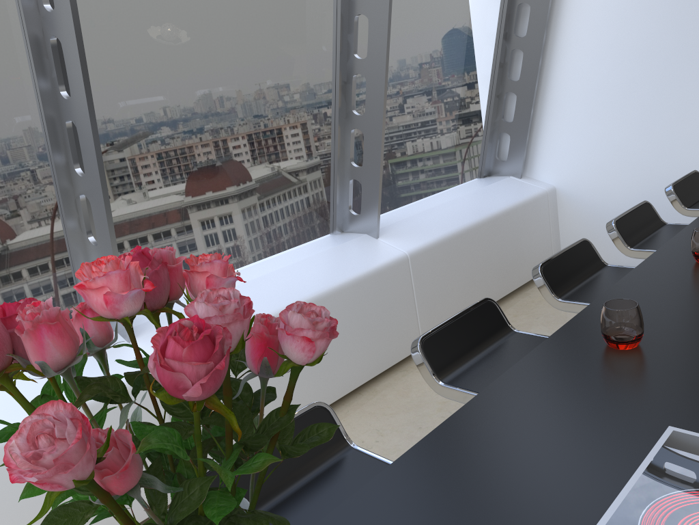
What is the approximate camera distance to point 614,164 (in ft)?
13.4

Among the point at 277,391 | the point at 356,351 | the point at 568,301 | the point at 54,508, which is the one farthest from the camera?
the point at 356,351

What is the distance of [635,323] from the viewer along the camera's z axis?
1.41 metres

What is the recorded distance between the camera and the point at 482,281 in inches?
154

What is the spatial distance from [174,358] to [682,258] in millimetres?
1929

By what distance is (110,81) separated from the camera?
244 centimetres

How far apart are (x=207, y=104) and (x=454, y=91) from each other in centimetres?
193

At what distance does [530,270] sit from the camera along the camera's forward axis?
4299 mm

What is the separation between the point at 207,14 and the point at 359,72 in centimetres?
90

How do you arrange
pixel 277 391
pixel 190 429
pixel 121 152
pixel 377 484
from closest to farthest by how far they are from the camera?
1. pixel 190 429
2. pixel 377 484
3. pixel 121 152
4. pixel 277 391

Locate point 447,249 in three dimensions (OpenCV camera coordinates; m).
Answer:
(0.59, -0.08, 3.63)

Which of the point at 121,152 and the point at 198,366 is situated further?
the point at 121,152

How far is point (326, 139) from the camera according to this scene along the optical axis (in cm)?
340

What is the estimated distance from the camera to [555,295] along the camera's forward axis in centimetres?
211

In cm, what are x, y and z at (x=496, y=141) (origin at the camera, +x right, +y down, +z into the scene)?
(111, -91, 457)

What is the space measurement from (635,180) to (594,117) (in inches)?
19.7

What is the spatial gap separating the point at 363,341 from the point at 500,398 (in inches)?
74.8

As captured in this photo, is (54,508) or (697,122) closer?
(54,508)

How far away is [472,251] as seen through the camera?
381cm

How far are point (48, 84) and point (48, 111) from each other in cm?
10

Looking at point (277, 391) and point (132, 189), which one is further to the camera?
point (277, 391)

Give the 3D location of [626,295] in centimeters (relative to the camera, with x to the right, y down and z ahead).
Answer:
(80, 10, 175)

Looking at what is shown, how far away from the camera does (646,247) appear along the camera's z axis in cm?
246
